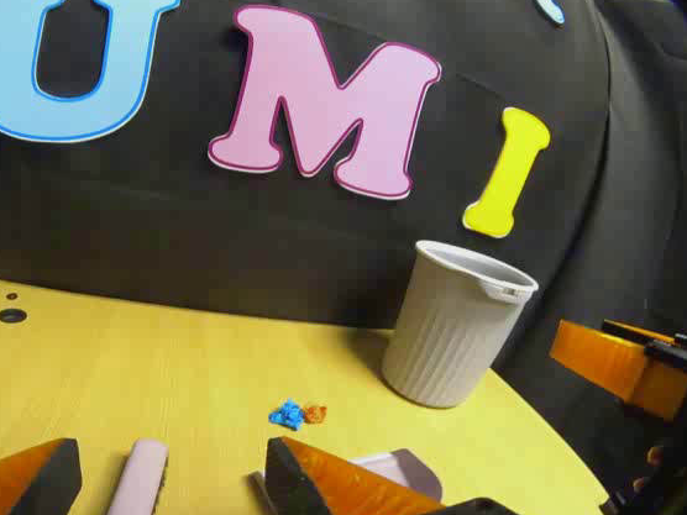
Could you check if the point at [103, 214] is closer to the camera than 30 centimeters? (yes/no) No.
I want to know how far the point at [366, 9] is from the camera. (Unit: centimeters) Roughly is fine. 47 centimeters.
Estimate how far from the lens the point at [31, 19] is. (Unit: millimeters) 298 millimeters.
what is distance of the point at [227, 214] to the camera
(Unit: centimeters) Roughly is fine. 54 centimeters.
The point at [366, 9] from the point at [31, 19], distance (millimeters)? 452 millimeters.
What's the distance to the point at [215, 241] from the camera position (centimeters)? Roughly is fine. 56 centimeters.
